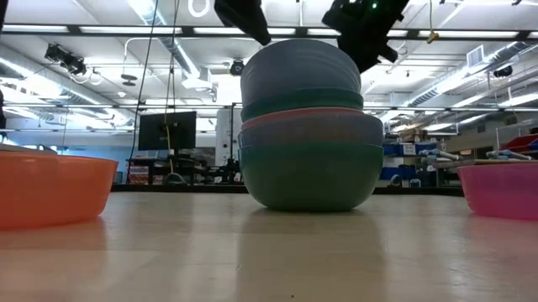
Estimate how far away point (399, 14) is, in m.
0.451
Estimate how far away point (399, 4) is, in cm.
43.7
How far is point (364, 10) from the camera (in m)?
0.463
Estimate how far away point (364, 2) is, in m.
0.464
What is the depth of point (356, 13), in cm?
46.9
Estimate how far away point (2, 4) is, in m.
0.389
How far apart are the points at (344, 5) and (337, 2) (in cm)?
1.5
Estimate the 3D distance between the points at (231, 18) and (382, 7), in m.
0.263
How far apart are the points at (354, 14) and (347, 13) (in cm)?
1.9
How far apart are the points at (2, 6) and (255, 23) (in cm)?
39.0
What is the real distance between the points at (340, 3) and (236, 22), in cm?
24.5
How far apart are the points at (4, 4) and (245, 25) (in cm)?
36.1
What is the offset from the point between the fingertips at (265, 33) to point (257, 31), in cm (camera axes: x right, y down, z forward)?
-0.9, -1.1, 2.0
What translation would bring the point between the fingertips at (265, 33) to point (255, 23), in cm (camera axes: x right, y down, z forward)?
-0.9, 0.0, -2.4
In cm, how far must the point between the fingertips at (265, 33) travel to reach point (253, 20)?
2.7
